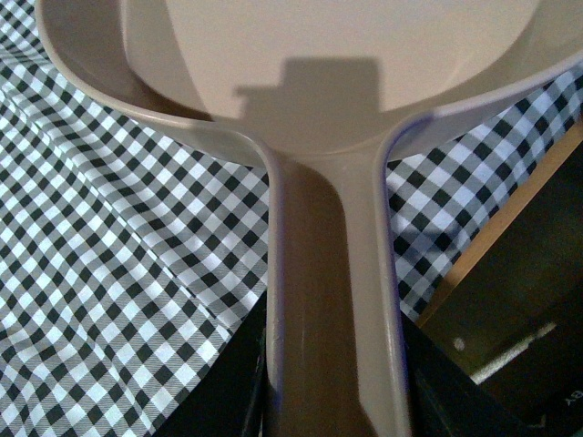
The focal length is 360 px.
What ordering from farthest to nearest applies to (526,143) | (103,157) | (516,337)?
1. (516,337)
2. (103,157)
3. (526,143)

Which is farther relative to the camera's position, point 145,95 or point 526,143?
point 526,143

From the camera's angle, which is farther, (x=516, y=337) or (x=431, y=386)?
(x=516, y=337)

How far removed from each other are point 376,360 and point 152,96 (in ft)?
0.53

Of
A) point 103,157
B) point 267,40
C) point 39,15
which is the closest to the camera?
point 39,15

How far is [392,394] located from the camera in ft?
0.23

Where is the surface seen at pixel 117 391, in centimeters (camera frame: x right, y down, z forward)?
(-12.3, 11.9, 25.5)

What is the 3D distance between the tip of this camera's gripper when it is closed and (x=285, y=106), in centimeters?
10.0

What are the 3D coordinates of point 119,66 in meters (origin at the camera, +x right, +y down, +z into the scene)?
(-0.082, -0.075, 0.173)

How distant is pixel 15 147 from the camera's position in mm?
336

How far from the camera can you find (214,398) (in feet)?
0.21

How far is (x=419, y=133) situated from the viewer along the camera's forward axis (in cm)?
9.7

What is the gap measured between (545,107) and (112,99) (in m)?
0.27

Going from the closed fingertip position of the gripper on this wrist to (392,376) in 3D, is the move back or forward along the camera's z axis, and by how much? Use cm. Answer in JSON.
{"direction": "back", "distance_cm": 3.0}

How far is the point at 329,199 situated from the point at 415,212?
15.5 centimetres

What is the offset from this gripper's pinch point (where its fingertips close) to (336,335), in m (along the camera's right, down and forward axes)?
(0.002, 0.006, -0.014)

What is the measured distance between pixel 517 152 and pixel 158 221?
0.845ft

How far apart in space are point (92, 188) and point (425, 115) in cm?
29.0

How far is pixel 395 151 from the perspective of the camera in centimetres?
10.5

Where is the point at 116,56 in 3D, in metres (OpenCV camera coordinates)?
(-0.084, -0.080, 0.173)

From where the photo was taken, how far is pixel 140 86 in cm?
17.6

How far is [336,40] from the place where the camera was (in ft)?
0.55

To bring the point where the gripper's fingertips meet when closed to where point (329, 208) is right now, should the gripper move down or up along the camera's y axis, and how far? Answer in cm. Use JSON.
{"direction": "up", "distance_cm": 2.5}

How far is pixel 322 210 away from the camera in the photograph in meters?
0.10

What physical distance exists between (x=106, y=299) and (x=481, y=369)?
0.64 metres

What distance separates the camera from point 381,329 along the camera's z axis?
0.08m
